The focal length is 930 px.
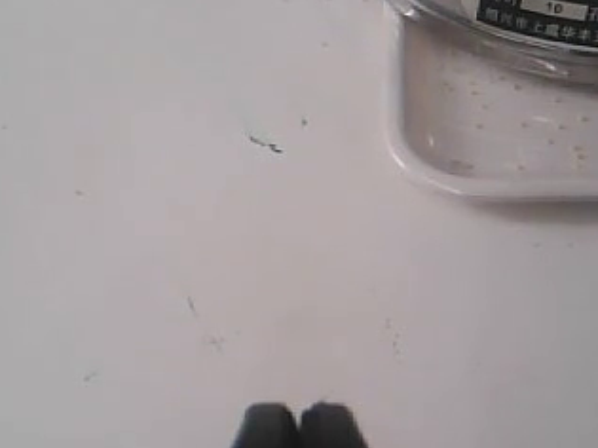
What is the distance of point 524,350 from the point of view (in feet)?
0.83

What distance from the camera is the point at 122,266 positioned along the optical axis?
11.24 inches

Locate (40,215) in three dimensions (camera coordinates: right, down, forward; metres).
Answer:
(-0.084, -0.003, 0.303)

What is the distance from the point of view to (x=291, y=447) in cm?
10.2

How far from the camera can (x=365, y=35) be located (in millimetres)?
356

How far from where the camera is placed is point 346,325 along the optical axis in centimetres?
26.3

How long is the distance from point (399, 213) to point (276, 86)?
0.08 metres

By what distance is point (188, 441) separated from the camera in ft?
0.79

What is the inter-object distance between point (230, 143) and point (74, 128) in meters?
0.06

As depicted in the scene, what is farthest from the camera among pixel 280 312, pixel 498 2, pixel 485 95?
pixel 485 95

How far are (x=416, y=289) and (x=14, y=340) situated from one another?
4.61 inches

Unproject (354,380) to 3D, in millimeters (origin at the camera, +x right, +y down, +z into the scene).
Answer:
(15, 42, 250)

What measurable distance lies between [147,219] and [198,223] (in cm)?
1.7

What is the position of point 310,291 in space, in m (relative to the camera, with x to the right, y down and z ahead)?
(0.003, 0.020, 0.273)

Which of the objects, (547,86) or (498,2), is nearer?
(498,2)

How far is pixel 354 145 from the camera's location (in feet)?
1.03

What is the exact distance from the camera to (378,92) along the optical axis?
0.33m

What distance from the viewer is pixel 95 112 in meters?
0.34

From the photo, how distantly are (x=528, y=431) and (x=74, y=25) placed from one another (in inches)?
9.53

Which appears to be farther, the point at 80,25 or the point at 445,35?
the point at 80,25

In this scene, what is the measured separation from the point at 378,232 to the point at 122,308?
8.1 cm

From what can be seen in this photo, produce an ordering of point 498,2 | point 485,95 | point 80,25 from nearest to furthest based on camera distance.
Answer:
point 498,2 < point 485,95 < point 80,25

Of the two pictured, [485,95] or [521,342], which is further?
[485,95]
